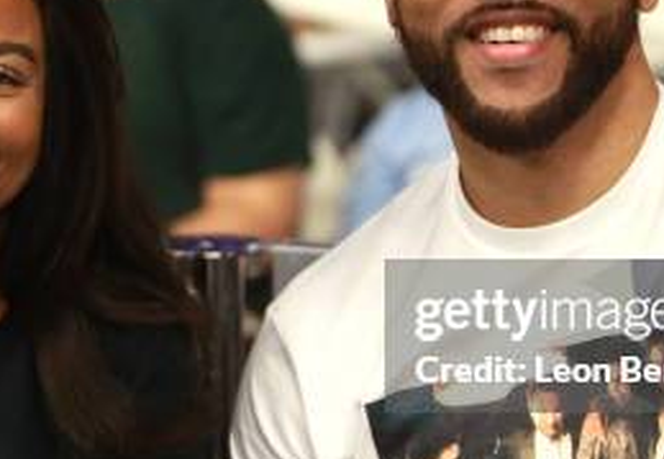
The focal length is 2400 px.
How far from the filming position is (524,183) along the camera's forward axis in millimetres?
1886

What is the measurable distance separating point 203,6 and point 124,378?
1293 millimetres

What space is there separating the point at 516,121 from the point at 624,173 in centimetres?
10

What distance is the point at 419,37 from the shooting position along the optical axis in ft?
6.15

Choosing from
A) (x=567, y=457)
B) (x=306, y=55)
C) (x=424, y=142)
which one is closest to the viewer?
(x=567, y=457)

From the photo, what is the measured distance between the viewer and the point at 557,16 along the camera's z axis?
184 cm

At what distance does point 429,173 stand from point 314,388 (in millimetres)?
237

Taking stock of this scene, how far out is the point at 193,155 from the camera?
3140 millimetres

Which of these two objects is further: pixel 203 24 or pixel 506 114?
pixel 203 24

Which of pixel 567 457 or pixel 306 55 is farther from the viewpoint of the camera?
pixel 306 55

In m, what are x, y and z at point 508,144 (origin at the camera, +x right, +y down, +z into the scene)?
(0.14, -0.07, 1.86)

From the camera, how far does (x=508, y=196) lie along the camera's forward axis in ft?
6.22

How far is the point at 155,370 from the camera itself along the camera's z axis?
6.38 feet

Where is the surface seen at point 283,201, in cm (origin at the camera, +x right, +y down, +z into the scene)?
(-6, -4, 314)

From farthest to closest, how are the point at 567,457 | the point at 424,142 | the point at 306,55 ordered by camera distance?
the point at 306,55 → the point at 424,142 → the point at 567,457

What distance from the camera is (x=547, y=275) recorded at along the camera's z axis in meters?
1.88

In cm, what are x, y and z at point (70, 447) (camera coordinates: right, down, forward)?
(-21, 17, 189)

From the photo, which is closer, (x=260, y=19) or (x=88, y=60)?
(x=88, y=60)

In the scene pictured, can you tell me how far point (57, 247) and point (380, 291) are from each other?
10.4 inches

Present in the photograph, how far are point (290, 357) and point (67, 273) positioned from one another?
0.19m

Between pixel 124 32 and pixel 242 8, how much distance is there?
0.16 metres

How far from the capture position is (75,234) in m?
1.94

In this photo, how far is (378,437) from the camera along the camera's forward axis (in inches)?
74.7
